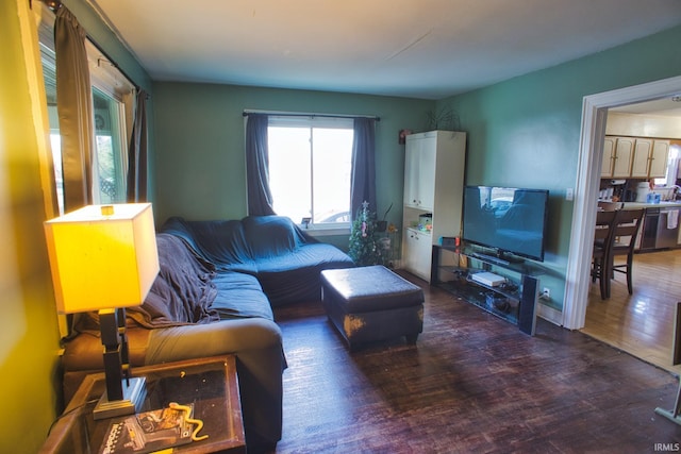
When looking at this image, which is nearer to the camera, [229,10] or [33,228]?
[33,228]

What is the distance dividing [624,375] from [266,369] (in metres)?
2.48

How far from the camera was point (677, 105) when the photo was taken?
4695 mm

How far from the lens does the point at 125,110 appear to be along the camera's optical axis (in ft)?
9.78

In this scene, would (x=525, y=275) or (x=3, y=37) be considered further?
(x=525, y=275)

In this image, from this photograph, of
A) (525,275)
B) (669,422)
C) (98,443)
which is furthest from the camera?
(525,275)

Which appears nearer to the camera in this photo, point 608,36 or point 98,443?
point 98,443

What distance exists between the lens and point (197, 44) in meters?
2.73

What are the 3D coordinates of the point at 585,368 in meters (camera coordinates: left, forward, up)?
(-1.78, 2.49, -1.03)

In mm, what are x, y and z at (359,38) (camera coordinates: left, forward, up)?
(-142, 2609, 1432)

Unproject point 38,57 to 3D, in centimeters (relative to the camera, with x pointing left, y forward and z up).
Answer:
(120, 137, 67)

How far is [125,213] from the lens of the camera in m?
1.14

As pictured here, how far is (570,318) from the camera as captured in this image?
3.10 m

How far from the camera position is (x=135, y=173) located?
279 centimetres

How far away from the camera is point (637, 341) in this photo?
2.86m

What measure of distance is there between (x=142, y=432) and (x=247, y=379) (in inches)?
21.4

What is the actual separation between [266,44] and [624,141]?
5.87m

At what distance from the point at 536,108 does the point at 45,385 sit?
4.10 meters

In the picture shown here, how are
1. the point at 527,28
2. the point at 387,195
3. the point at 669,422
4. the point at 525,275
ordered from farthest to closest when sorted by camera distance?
the point at 387,195
the point at 525,275
the point at 527,28
the point at 669,422

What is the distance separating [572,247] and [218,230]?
11.8 feet

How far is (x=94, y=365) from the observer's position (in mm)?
1438

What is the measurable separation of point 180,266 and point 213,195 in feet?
5.81

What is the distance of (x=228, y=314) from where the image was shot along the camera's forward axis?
2.38 meters
